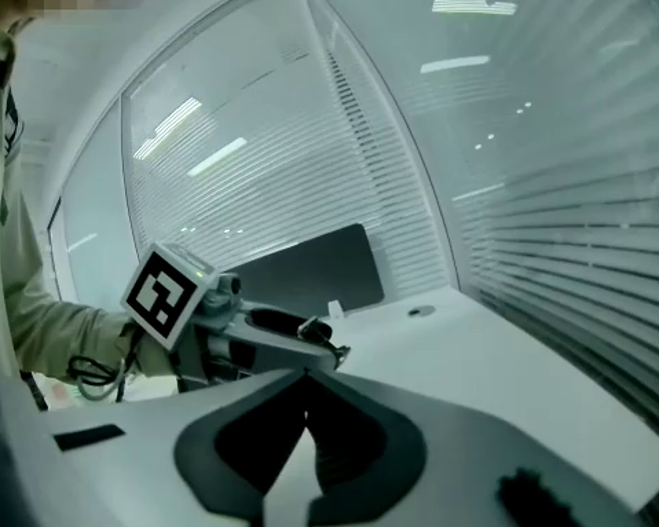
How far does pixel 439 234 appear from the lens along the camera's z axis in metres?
0.59

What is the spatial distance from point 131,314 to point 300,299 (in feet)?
1.74

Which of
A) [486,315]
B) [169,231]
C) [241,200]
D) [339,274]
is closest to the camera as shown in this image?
[486,315]

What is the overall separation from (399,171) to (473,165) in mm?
250

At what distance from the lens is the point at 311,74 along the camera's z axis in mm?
582

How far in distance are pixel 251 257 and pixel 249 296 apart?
0.14 m

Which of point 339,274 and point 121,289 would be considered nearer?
point 339,274

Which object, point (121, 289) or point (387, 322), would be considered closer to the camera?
point (387, 322)

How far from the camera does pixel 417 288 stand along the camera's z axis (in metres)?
0.62

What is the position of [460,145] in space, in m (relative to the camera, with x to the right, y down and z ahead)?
(0.289, -0.254, 0.383)

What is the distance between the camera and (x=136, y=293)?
123mm

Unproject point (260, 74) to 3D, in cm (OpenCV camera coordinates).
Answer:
(-24.5, -72.5, 60.3)

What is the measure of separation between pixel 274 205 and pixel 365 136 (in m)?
0.36

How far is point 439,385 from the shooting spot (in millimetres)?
235

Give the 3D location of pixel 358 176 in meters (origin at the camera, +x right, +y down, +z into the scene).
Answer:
(0.091, -0.264, 0.609)

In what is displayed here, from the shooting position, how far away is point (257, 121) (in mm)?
628

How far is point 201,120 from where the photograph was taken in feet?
2.16

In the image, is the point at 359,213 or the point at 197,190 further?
the point at 197,190

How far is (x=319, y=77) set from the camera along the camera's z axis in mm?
580

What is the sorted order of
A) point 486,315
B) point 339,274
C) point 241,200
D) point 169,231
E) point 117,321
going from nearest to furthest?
1. point 117,321
2. point 486,315
3. point 339,274
4. point 241,200
5. point 169,231

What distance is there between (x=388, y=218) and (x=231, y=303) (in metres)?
0.54

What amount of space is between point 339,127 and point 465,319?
0.63 metres

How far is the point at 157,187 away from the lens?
28.80 inches
